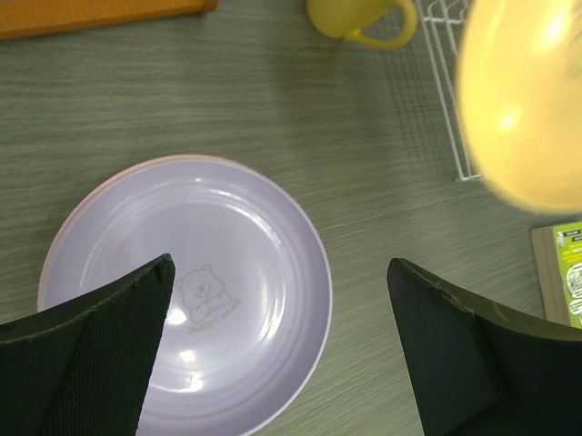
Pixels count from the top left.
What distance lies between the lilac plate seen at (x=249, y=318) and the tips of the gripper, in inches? 6.0
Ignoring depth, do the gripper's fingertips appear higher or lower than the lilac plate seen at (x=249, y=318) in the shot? higher
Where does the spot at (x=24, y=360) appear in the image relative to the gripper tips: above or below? below
